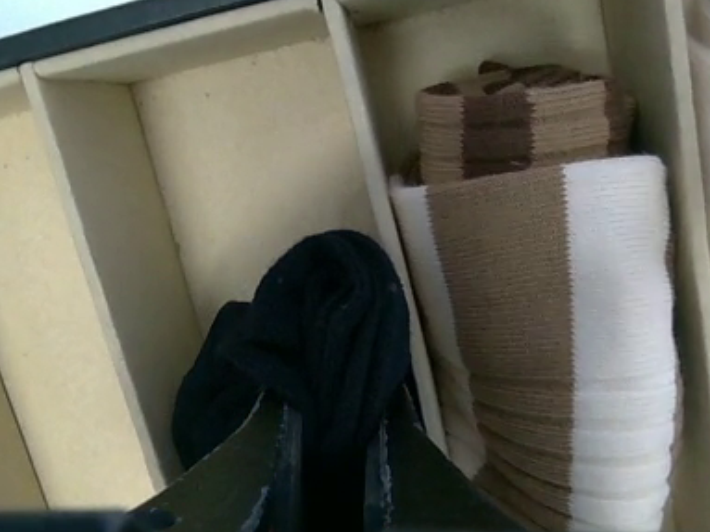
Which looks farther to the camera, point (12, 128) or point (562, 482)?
point (12, 128)

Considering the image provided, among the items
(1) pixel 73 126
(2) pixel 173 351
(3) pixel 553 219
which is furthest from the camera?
(2) pixel 173 351

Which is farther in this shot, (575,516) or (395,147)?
(395,147)

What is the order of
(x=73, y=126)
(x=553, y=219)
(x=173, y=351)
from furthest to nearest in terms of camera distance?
(x=173, y=351) → (x=73, y=126) → (x=553, y=219)

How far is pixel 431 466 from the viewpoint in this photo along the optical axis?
0.092 meters

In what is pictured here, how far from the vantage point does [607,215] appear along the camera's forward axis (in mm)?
124

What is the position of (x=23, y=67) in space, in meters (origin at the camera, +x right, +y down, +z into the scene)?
(-0.061, -0.036, 0.136)

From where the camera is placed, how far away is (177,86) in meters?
0.176

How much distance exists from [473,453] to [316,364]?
0.042m

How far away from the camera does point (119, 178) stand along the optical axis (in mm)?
161

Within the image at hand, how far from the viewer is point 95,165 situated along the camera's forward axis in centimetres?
15.1

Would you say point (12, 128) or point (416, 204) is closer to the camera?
point (416, 204)

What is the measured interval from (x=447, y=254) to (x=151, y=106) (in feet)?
0.288

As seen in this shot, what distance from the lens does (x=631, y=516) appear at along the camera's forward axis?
132 mm

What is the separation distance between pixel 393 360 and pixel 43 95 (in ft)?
0.265

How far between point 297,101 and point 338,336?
0.238ft

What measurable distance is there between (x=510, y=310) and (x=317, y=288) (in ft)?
0.115

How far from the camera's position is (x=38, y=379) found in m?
0.197

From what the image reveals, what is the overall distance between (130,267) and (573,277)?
92mm

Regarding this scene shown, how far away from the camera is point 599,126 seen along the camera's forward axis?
0.415 ft

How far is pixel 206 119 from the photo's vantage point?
177 millimetres

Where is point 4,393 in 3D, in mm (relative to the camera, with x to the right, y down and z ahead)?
(-95, 35, 198)

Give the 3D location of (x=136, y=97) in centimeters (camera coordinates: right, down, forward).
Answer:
(-5.2, -4.0, 17.7)
